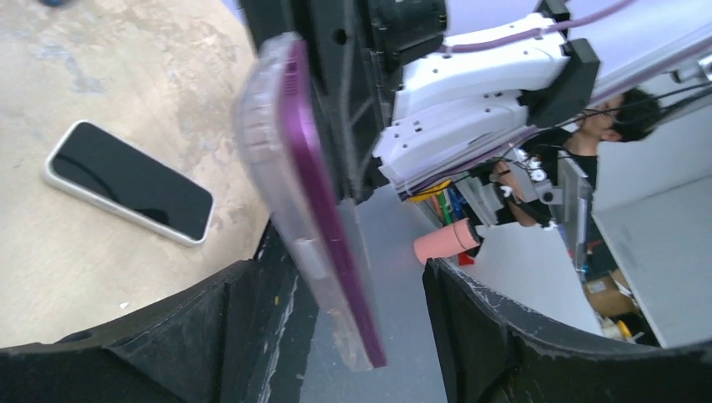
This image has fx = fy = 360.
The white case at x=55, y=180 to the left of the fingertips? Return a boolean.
true
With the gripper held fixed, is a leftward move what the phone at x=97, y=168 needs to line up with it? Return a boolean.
false
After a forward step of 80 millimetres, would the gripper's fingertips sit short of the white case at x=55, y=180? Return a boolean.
true
